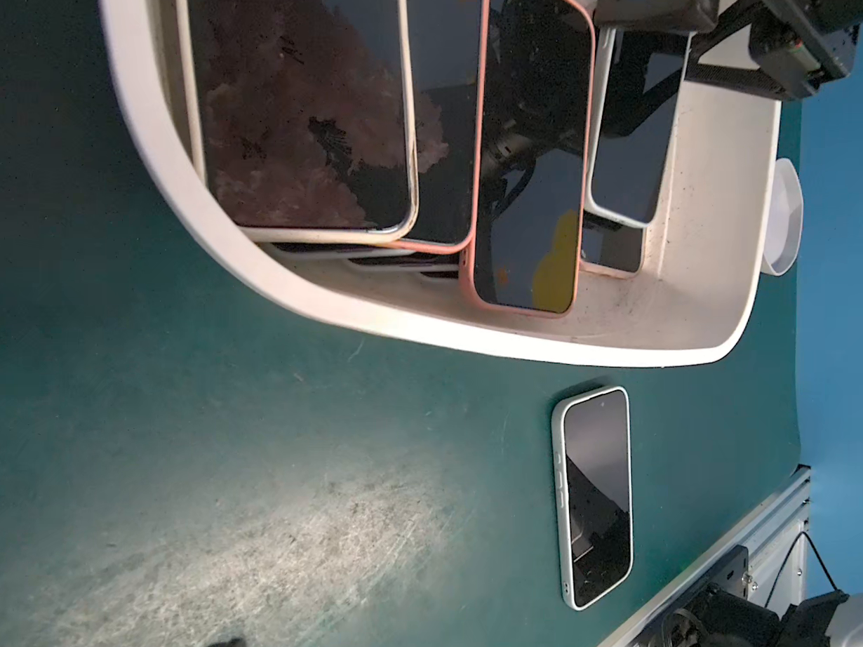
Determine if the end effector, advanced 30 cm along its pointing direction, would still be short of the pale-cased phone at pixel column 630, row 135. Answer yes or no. no
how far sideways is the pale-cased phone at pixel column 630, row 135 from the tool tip right: 9.2 cm
